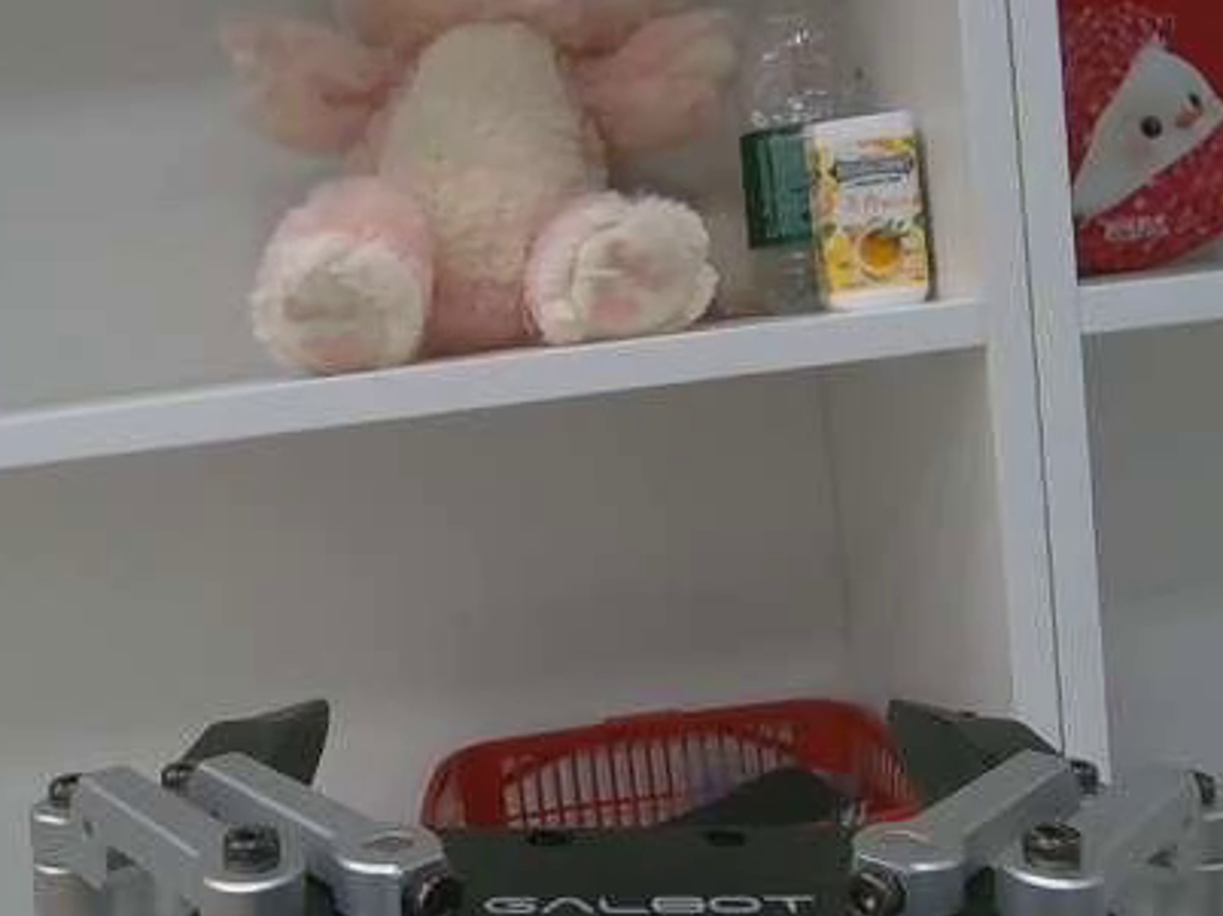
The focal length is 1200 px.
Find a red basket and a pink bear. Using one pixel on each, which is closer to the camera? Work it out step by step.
Red basket: pixel (649, 768), depth ≈ 70.9 cm
Pink bear: pixel (527, 44), depth ≈ 56.3 cm
Depths: 56.3 < 70.9
Closer: pink bear
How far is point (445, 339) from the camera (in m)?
0.56
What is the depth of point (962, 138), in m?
0.46
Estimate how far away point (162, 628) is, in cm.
69.8
